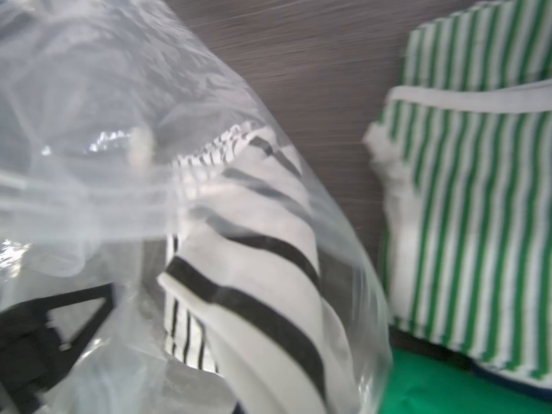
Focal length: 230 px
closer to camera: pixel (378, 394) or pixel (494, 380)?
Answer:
Pixel (494, 380)
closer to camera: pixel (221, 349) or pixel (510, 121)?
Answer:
Pixel (221, 349)
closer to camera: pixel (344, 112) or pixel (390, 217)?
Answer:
Pixel (390, 217)
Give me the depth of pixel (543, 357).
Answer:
About 108 mm
